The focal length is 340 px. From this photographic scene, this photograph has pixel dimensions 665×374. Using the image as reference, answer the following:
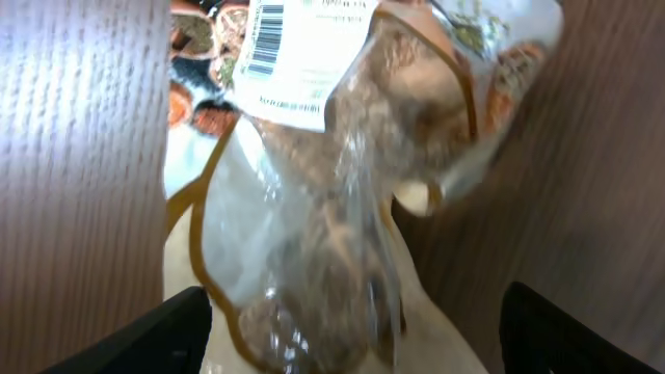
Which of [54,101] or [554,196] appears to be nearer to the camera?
[54,101]

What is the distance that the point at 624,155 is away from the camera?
6.12 inches

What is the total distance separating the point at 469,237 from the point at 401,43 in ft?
0.336

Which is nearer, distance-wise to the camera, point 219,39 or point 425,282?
point 219,39

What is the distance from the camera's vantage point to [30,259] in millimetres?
135

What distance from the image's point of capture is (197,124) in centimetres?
12.2

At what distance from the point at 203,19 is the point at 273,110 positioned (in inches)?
1.82

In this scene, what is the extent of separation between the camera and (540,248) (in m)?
0.163

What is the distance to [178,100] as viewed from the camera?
121 mm

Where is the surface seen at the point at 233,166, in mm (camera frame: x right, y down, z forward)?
(-37, -8, 123)

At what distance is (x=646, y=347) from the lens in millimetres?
190

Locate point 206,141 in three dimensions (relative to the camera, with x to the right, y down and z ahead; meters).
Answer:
(-0.047, -0.017, 0.123)

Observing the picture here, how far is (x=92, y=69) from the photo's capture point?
4.70 inches

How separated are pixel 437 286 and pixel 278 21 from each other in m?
0.132

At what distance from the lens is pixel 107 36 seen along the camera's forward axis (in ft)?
0.384

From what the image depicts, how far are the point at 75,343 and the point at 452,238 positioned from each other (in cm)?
17.4

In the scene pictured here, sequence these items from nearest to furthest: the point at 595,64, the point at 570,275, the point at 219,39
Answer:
the point at 219,39, the point at 595,64, the point at 570,275
